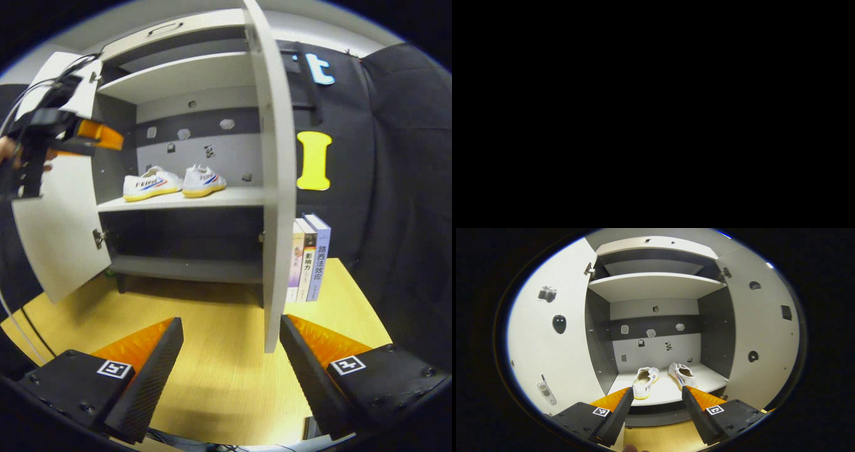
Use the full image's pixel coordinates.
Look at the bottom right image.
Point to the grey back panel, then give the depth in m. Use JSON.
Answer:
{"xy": [656, 347], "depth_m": 0.516}

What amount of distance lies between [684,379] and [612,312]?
1.604 ft

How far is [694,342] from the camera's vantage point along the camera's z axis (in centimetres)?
52.8

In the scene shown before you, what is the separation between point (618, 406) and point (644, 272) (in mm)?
610

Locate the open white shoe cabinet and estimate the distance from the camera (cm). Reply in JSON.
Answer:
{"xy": [656, 285], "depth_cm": 32.1}

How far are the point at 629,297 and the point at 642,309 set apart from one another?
9.9 centimetres

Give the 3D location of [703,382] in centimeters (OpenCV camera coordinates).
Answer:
(19.6, 19.6, 33.4)

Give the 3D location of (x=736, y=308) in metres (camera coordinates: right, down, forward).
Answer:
(0.265, -0.118, 0.224)

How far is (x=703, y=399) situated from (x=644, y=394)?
0.820 feet

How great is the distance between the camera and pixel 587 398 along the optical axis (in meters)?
0.166

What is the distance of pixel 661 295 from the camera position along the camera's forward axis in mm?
450

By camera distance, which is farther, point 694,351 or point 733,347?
point 694,351

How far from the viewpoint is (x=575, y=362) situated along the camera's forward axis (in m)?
0.171

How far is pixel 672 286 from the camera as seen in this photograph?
0.333 metres

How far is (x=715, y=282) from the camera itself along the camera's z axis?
0.256 meters

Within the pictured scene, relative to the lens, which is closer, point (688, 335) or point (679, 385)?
point (679, 385)

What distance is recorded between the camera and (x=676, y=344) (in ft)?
1.714

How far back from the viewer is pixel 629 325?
49.0 centimetres
